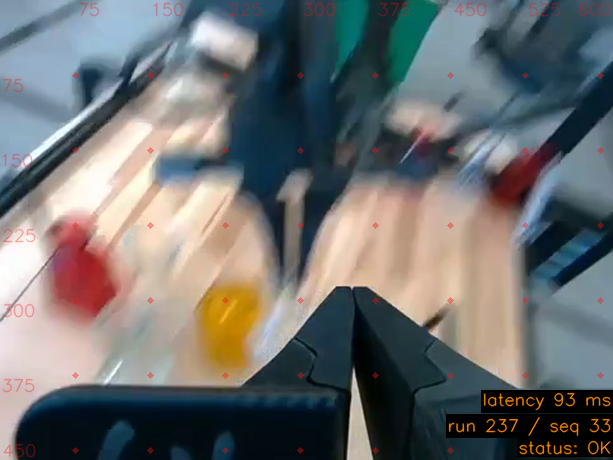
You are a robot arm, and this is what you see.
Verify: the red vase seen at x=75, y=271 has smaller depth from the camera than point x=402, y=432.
No
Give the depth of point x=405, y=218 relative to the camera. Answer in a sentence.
The estimated depth of point x=405, y=218 from the camera is 70.6 cm.
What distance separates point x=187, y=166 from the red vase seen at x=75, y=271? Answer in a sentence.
In the real scene, point x=187, y=166 and the red vase seen at x=75, y=271 are separated by 19.3 cm, point to point.
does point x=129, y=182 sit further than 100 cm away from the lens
No
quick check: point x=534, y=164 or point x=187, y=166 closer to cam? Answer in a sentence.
Of point x=534, y=164 and point x=187, y=166, the one in front from the camera's view is point x=187, y=166.
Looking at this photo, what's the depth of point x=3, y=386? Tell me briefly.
Measured from the camera, point x=3, y=386 is 37.4 cm away.
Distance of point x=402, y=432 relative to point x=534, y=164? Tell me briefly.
Straight-line distance, point x=534, y=164 to point x=402, y=432: 76.9 cm.
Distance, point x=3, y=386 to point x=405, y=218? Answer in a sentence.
Measured in 3D, the distance from point x=3, y=386 to point x=405, y=218 is 57.5 cm.
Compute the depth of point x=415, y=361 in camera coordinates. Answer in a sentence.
The distance between the camera and point x=415, y=361 comes out to 6.6 cm.
